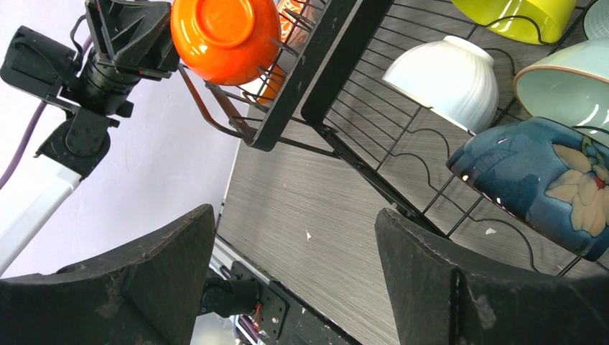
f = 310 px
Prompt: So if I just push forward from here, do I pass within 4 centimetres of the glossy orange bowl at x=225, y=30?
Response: No.

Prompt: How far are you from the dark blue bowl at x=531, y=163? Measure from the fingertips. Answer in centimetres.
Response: 16.7 centimetres.

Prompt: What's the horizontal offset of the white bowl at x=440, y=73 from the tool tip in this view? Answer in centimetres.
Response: Right by 12.8 centimetres.

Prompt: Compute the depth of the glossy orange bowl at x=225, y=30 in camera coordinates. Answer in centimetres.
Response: 28.2 centimetres.

